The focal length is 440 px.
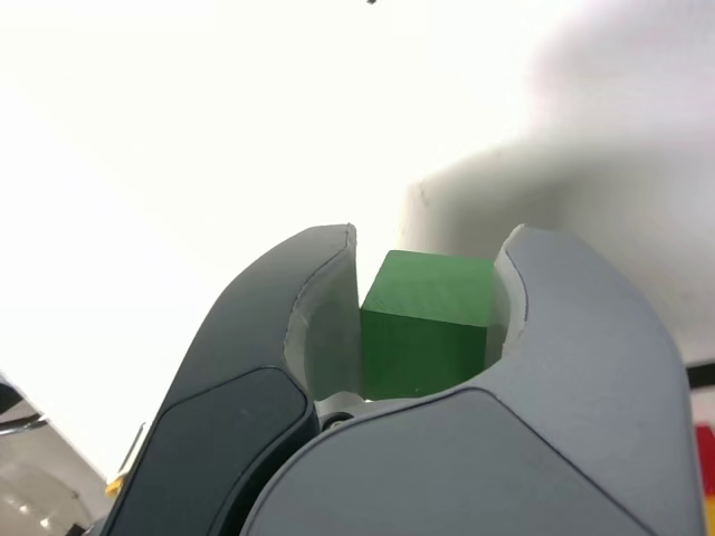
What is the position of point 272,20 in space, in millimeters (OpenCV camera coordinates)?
(-37, -112, 195)

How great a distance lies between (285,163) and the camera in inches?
8.97

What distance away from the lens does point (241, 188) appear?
243 mm

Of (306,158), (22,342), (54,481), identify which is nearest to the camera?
(306,158)

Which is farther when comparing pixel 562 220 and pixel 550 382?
pixel 562 220

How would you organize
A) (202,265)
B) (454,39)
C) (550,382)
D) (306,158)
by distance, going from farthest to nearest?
(202,265) > (306,158) > (454,39) > (550,382)

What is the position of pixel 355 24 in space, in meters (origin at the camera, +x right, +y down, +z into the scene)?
(0.001, -0.105, 0.186)

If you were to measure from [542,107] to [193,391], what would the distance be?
0.574 ft

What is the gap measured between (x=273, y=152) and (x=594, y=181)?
6.05 inches

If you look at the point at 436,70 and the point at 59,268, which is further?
the point at 59,268

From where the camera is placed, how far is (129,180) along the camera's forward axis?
0.26 metres

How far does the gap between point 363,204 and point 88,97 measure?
6.60 inches

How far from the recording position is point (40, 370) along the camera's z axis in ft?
1.31

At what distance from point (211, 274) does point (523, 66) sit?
210 mm

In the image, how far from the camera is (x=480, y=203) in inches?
8.21

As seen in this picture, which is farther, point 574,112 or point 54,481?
point 54,481

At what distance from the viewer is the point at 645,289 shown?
0.20m

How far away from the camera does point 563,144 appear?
186mm

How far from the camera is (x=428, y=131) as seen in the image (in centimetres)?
19.9

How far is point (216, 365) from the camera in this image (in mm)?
77

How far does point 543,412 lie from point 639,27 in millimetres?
168

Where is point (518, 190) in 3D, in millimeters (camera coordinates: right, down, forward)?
(76, -36, 200)

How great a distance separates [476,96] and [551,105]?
0.03m
